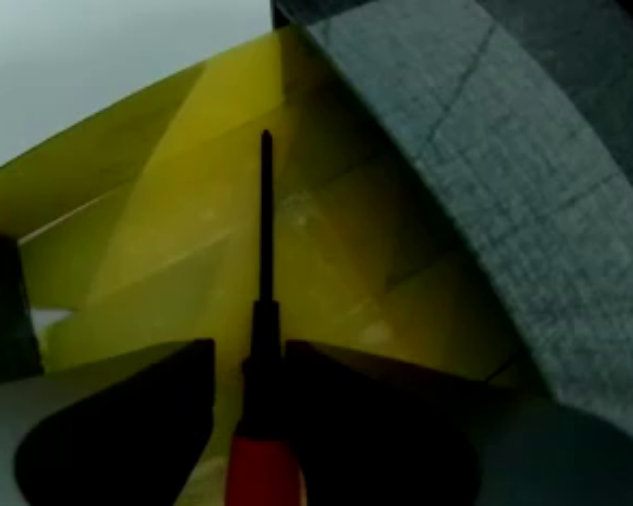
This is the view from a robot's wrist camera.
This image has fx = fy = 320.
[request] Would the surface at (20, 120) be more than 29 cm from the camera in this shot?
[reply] No
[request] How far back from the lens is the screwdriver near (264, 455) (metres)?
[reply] 0.105 m
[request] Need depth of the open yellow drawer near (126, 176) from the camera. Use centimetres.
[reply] 12.1 cm
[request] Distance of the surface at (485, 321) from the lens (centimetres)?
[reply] 12.6 cm
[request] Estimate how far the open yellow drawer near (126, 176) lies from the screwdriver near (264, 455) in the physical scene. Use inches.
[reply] 4.8 in
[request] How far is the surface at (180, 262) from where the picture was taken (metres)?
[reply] 0.123 m
